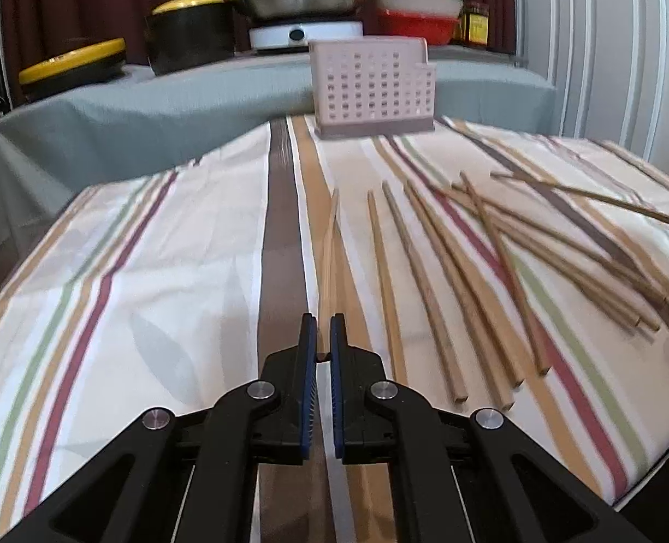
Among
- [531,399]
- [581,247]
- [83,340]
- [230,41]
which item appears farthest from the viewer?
[230,41]

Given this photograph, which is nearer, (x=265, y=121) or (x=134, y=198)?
(x=134, y=198)

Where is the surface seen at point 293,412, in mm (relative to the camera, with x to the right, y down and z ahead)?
(-10, 35, 77)

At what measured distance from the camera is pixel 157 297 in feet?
0.710

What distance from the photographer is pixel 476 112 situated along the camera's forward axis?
59.5cm

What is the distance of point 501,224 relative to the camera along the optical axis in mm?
274

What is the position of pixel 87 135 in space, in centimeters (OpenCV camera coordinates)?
(-48.4, -25.6, 48.5)

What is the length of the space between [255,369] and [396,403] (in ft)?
0.381

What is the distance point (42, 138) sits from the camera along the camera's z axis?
463mm

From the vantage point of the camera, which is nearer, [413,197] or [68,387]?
[68,387]

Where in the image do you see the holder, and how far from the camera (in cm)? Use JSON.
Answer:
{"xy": [373, 89], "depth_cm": 41.9}

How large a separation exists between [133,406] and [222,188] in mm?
263

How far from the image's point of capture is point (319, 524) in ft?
0.367

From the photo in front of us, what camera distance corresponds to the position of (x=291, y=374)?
0.299ft

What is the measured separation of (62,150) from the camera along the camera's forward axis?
490mm

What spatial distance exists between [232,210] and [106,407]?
0.218 m

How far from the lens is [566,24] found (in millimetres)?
621

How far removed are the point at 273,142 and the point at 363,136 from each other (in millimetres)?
135
